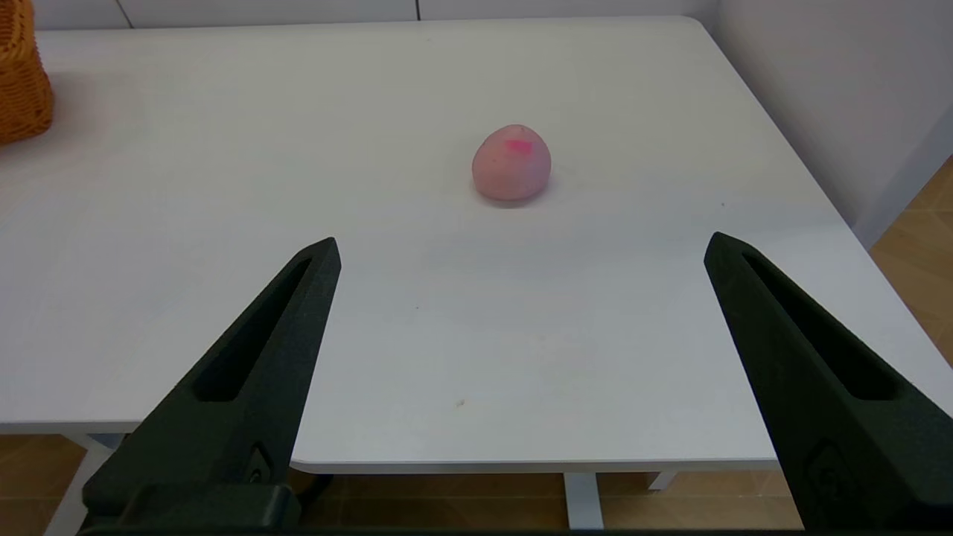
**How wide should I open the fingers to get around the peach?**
6.2 cm

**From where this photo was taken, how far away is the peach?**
36.0 cm

